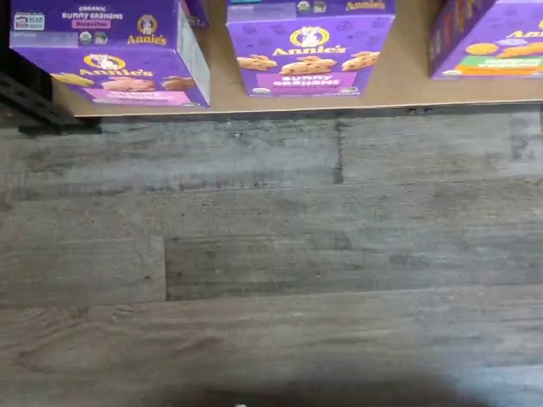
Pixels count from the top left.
In camera coordinates, the spot at pixel (184,392) has a depth of 65.7 centimetres.
In camera coordinates, the spot at pixel (434,124) has a depth of 68.1 centimetres.
The camera sees the spot at pixel (425,290) at a depth of 65.8 centimetres.
Looking through the camera, the spot at pixel (367,245) is about 66.6 centimetres away.
The depth of the spot at pixel (70,133) is 69.3 centimetres.
Along the camera's viewing axis, the spot at pixel (63,360) is 66.6 centimetres out.
